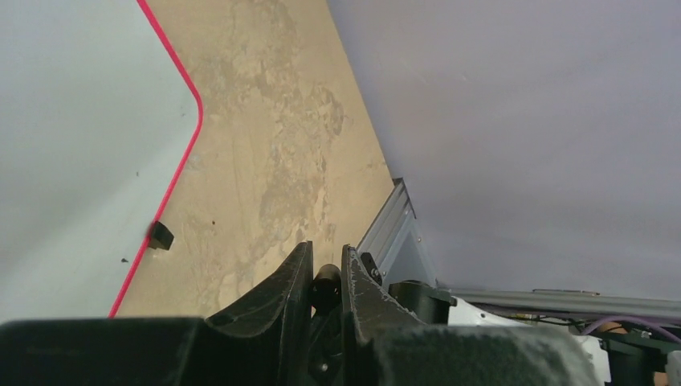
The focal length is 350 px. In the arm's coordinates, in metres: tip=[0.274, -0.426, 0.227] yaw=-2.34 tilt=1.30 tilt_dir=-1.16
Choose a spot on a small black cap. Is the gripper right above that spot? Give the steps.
Small black cap: at (161, 236)
Going straight down, the gripper lands at: (134, 265)
Offset right in the image ≈ 0.017 m
Offset up in the image ≈ 0.022 m
Image right, in the arm's axes = (cos(yaw), sin(yaw)) = (cos(-2.34), sin(-2.34)) = (-0.696, -0.718)
Image up, in the arm's axes = (-sin(yaw), cos(yaw)) = (0.718, -0.696)
Move = offset right × image right + offset up × image up = 0.017 × (-0.696, -0.718) + 0.022 × (0.718, -0.696) = (0.004, -0.028) m
New position = tip + move = (0.274, -0.426) + (0.004, -0.028) = (0.278, -0.454) m
Length of the move = √(0.004² + (-0.028)²) = 0.028 m
Lined up (within 0.02 m)? 0.028 ≥ 0.02, so no
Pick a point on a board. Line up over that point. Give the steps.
Board: at (72, 153)
Going straight down, the gripper lands at: (134, 265)
Offset right in the image ≈ -0.062 m
Offset up in the image ≈ 0.055 m
Image right, in the arm's axes = (cos(yaw), sin(yaw)) = (cos(-2.34), sin(-2.34)) = (-0.696, -0.718)
Image up, in the arm's axes = (-sin(yaw), cos(yaw)) = (0.718, -0.696)
Move = offset right × image right + offset up × image up = -0.062 × (-0.696, -0.718) + 0.055 × (0.718, -0.696) = (0.083, 0.006) m
New position = tip + move = (0.274, -0.426) + (0.083, 0.006) = (0.357, -0.420) m
Length of the move = √(0.083² + 0.006²) = 0.083 m
Lined up before moving (within 0.02 m)? 0.083 ≥ 0.02, so no
